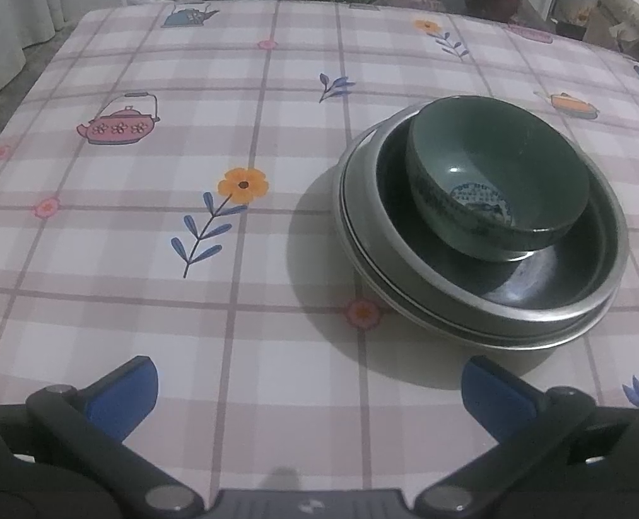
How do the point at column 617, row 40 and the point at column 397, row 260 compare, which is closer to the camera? The point at column 397, row 260
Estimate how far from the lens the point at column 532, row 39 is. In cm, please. About 52.8 centimeters
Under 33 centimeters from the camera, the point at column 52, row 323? Yes
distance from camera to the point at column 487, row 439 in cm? About 22.7 centimeters
